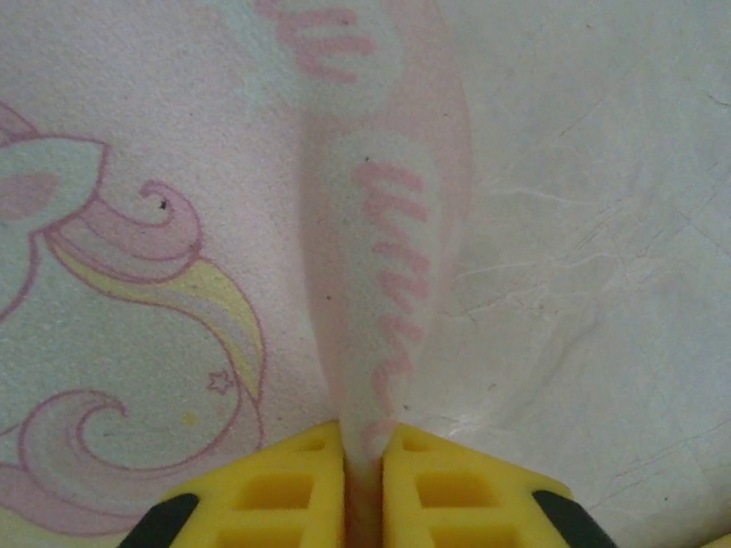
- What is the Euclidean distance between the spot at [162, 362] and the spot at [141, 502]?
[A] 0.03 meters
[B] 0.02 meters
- A
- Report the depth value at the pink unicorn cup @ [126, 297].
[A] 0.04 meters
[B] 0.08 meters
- B
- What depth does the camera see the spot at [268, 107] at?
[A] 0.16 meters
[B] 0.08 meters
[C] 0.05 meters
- B
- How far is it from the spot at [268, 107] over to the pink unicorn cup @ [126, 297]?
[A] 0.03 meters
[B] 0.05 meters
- B
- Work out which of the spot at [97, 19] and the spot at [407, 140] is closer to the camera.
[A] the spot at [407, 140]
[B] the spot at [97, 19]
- B
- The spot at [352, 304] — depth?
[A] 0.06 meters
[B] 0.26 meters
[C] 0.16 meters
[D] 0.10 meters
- D
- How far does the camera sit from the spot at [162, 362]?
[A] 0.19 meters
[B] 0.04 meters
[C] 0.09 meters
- C
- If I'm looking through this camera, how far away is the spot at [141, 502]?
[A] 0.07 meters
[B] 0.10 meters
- B
